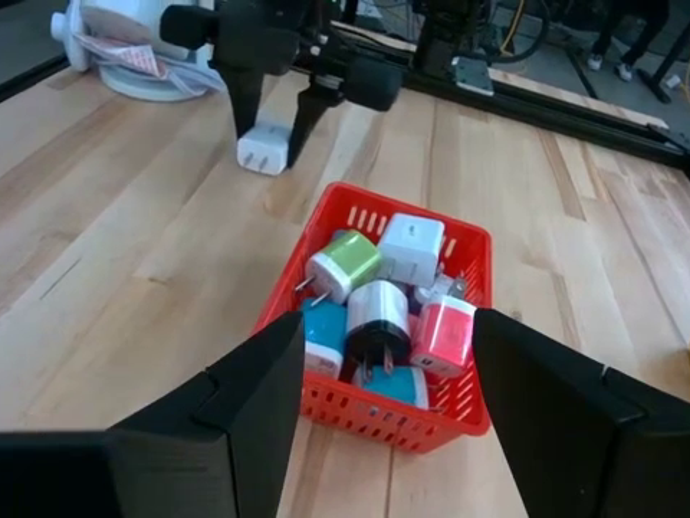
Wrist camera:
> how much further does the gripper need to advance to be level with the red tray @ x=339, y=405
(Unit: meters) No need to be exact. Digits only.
0.09
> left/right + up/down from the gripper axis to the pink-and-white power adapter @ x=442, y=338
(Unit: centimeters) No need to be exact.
right 3 / down 7
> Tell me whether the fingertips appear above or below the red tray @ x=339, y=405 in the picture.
Above.
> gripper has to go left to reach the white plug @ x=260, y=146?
Yes.
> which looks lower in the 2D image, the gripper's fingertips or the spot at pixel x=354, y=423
The spot at pixel x=354, y=423.
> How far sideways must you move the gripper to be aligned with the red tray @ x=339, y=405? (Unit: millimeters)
left 19
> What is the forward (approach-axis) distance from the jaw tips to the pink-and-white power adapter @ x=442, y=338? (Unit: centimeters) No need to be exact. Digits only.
11
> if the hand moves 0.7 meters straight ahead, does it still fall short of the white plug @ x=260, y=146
No.
